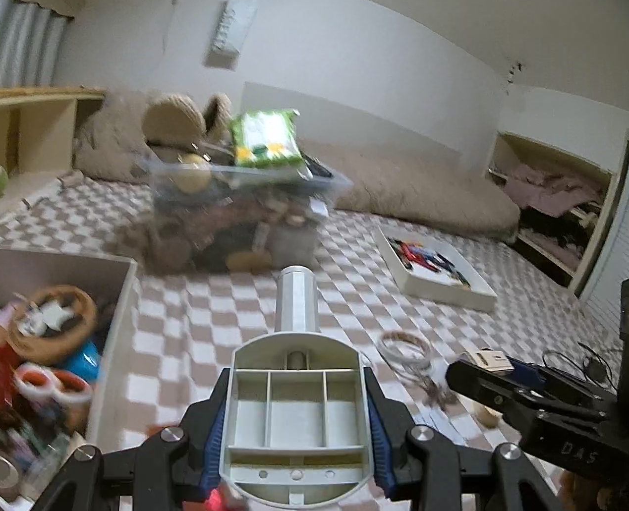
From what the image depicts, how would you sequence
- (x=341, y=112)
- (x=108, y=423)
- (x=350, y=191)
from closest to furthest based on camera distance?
(x=108, y=423) < (x=350, y=191) < (x=341, y=112)

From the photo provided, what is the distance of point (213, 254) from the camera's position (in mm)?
528

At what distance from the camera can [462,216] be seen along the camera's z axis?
1197 millimetres

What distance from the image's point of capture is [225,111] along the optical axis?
44.4 cm

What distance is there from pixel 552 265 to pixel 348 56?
4.496 feet

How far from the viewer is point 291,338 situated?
0.111 meters

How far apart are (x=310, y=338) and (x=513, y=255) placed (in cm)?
148.8

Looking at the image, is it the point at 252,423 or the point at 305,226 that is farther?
the point at 305,226

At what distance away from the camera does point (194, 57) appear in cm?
99.6

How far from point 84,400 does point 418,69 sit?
165.5cm

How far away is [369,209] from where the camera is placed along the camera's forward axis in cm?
111.9

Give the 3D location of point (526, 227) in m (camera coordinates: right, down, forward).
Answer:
(1.172, -0.200, 1.391)

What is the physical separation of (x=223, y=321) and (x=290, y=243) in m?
0.230

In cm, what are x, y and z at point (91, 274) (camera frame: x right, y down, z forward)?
(-23.4, 1.2, 26.1)

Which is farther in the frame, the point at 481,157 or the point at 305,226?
the point at 481,157

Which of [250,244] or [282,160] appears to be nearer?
[282,160]

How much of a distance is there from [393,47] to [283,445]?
5.164 ft

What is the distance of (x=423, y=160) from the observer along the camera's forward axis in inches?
56.24

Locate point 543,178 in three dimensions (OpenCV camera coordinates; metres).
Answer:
(1.227, -0.465, 1.269)

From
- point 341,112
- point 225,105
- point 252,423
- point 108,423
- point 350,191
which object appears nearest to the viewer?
point 252,423

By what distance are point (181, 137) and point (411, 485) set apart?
1.634 ft

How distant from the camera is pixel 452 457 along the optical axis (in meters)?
0.059

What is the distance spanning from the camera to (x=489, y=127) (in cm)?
149.1
